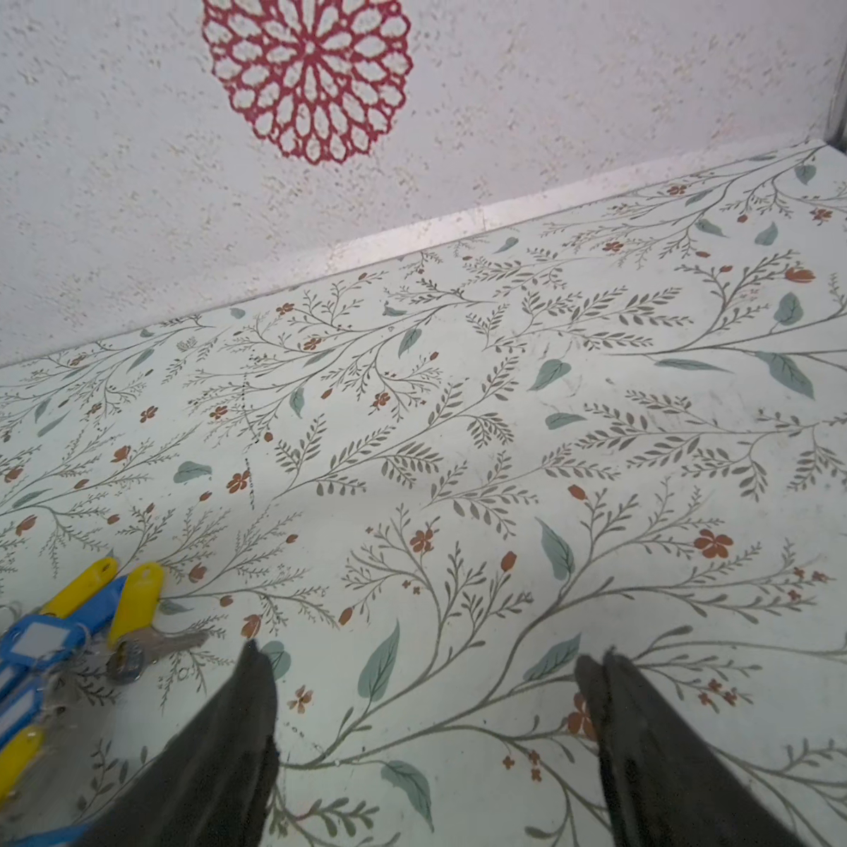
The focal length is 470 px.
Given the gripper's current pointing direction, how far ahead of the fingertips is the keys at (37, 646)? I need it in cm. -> 9.6
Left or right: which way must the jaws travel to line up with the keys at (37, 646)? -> left
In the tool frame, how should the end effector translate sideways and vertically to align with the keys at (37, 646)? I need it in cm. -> 19.1 left, 10.9 down
